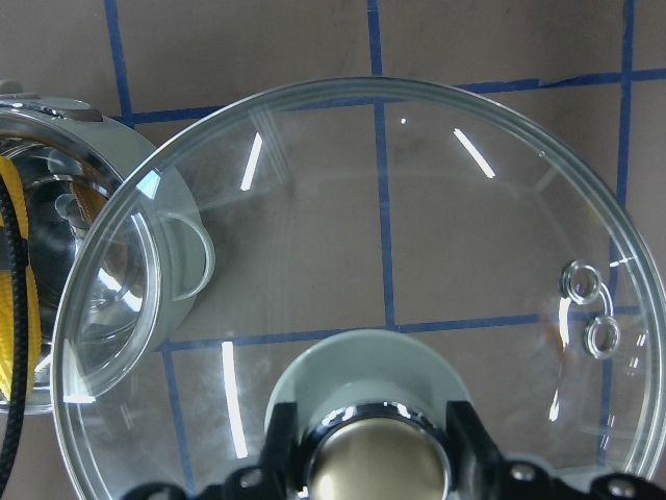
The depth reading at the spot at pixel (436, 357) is 16.2 cm.
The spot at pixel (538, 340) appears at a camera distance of 49.5 cm.
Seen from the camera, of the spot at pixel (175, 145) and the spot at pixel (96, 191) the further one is the spot at pixel (96, 191).
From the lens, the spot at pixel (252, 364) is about 47.1 cm away.
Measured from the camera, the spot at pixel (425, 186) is 47.8 cm away.
